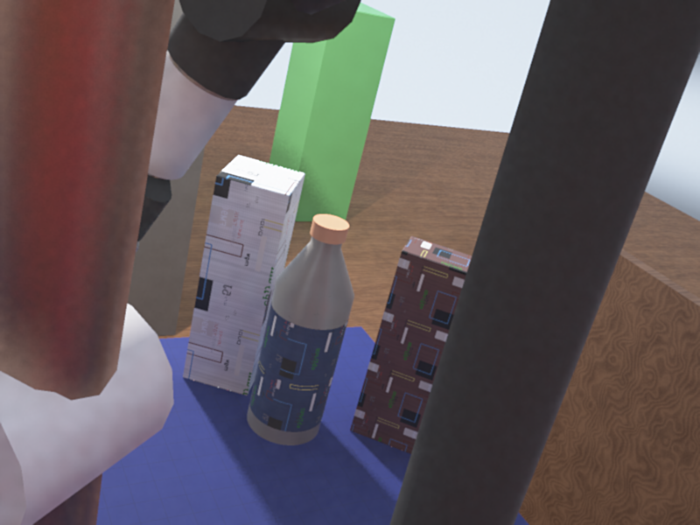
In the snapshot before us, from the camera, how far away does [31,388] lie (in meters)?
0.329

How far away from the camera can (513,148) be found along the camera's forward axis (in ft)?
0.974

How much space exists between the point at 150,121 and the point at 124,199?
33mm

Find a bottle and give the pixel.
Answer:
[303,338]

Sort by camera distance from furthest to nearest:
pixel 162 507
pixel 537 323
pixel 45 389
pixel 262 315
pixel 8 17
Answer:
pixel 262 315 → pixel 162 507 → pixel 45 389 → pixel 537 323 → pixel 8 17

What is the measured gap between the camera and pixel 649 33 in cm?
25.7

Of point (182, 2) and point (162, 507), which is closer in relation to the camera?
point (182, 2)

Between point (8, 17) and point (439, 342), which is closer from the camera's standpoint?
point (8, 17)

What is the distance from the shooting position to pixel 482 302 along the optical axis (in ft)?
1.030

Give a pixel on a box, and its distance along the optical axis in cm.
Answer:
(241, 270), 67.1 cm

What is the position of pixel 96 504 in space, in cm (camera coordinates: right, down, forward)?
(-13.4, 12.8, 39.9)

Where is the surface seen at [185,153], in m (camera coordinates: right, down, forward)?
(-0.104, -0.069, 0.477)

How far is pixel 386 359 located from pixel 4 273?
415 mm

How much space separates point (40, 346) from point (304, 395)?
353 mm

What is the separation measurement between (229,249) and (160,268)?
5.685 feet

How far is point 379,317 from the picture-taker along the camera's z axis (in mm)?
2916

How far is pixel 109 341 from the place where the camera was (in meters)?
0.344

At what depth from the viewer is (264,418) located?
66.6 centimetres

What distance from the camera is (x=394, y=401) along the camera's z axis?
68.6 cm
